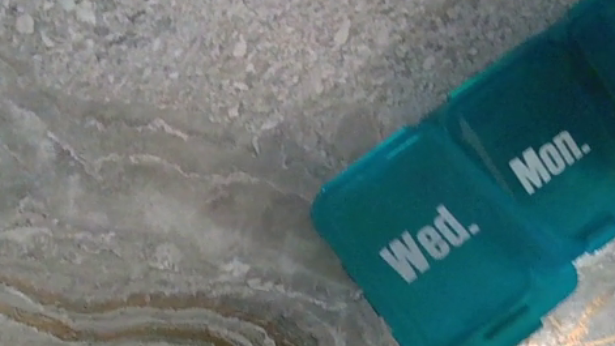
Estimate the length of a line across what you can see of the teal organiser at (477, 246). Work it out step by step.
Actual span ~ 4.2 cm
Edges: (484, 71), (607, 242)
Apparent span = sqrt((607 - 484)**2 + (242 - 71)**2) = 211 px
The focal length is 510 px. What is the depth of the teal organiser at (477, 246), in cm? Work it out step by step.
Depth = focal length * actual span / apparent span = 510 * 4.2 / 211 = 10.2 cm
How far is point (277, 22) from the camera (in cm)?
11.3
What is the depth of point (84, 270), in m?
0.11
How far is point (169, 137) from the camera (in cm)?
11.2
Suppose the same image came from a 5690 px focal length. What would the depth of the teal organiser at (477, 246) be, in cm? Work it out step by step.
Depth = focal length * actual span / apparent span = 5690 * 4.2 / 211 = 113.3 cm
